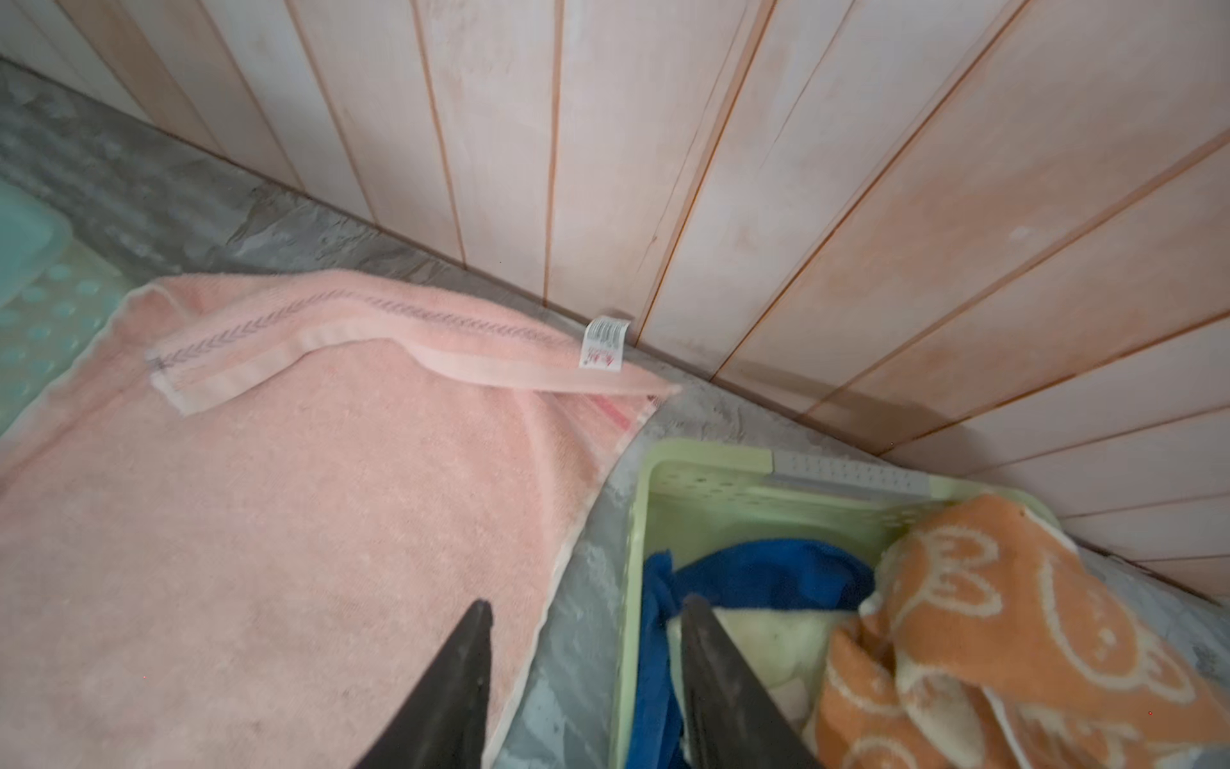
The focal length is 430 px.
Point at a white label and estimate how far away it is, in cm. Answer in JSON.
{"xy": [604, 332], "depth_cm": 31.1}
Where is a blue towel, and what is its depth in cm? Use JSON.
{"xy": [775, 572], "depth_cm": 25.6}
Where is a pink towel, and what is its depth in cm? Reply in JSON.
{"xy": [266, 508], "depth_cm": 25.7}
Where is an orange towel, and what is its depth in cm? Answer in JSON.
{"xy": [993, 663], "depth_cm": 16.9}
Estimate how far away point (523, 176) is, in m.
0.242
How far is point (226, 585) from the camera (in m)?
0.241
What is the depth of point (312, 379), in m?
0.287
